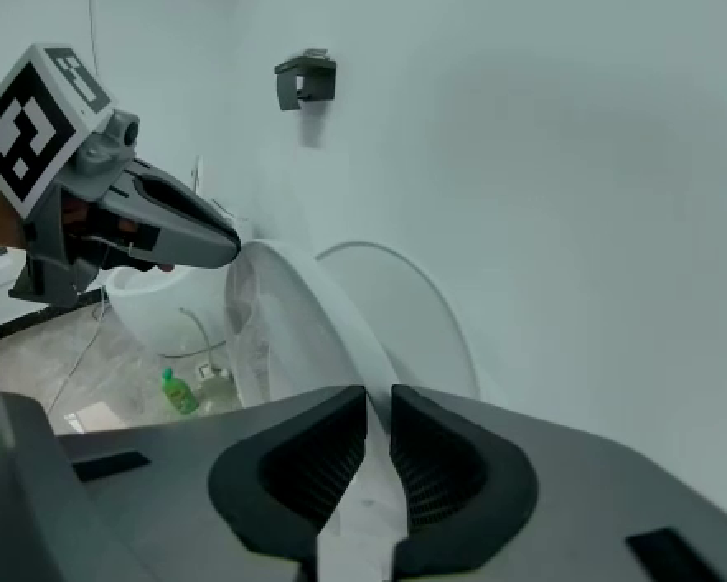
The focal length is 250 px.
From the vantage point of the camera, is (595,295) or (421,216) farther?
(421,216)

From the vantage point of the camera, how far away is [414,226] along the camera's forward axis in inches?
20.33

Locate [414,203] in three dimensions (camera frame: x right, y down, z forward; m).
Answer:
(0.106, -0.182, 0.495)

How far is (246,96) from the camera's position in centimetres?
94.4

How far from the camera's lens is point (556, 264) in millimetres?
329

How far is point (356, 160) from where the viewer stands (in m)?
0.575

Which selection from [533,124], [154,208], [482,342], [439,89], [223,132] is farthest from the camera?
[223,132]

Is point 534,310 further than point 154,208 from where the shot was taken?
Yes

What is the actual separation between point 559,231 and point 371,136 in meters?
0.439

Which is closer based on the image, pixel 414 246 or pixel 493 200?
pixel 493 200

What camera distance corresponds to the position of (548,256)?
1.097 feet

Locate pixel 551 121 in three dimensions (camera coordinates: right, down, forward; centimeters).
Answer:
(26.6, -23.8, 25.4)

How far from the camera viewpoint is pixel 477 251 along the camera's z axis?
42.7 cm

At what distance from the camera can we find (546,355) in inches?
15.21

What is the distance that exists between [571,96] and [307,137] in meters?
0.700

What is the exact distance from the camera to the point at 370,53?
0.419 metres

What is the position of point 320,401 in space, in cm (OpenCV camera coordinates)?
(-1.7, 4.3, 9.4)

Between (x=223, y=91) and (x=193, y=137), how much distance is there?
0.332m

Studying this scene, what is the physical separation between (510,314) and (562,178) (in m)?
0.249

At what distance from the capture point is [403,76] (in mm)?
393

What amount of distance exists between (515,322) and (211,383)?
1.024 m

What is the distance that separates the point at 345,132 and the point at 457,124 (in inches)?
12.52

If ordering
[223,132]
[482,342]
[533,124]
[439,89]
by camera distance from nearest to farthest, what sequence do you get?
[533,124] → [439,89] → [482,342] → [223,132]
